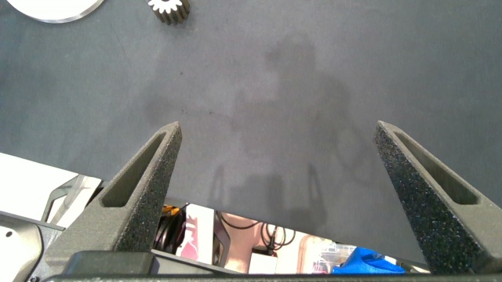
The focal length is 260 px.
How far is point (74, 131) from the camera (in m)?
0.292
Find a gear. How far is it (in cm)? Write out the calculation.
Location: (169, 14)
Opposite edges: (154, 12), (189, 12)
Apparent span = 189 - 154 = 35 px
Actual span ≈ 3.9 cm
Distance = focal length * actual span / apparent span = 260 * 3.9 / 35 = 29.0 cm
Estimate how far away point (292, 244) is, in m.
1.002
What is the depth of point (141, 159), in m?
0.097
